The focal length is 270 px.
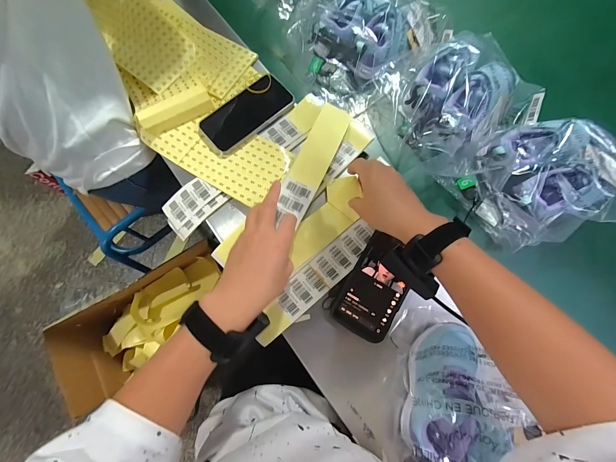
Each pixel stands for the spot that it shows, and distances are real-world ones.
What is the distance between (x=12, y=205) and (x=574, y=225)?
1.850 metres

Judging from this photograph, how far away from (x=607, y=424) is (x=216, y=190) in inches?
18.36

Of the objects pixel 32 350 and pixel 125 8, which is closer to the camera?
pixel 125 8

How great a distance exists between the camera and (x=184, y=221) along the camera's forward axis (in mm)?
430

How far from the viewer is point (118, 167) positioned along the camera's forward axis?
0.463 m

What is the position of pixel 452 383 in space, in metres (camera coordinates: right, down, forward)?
(0.169, 0.178, 0.315)

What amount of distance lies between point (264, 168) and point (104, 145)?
26.9 centimetres

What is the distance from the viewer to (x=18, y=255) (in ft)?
3.681

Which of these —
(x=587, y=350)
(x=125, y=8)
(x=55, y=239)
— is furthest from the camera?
(x=55, y=239)

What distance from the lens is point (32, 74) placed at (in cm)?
36.0

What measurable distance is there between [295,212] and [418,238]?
0.606 feet

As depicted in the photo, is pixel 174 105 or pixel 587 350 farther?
pixel 174 105

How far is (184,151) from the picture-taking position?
17.75 inches

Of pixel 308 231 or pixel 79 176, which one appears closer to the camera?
pixel 308 231

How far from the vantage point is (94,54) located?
407 mm

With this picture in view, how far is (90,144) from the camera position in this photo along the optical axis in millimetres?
430

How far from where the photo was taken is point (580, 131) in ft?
1.220

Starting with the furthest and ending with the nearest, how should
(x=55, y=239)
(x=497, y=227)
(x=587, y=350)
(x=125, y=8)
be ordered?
(x=55, y=239), (x=125, y=8), (x=497, y=227), (x=587, y=350)

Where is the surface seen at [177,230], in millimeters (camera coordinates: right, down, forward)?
(-209, -1, 432)

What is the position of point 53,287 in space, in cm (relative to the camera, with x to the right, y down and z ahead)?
(-101.5, 22.4, 108.0)

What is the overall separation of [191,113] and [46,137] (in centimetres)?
20.9

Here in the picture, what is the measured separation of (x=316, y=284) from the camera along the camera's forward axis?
39.6 cm

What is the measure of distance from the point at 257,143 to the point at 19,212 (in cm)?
135.2
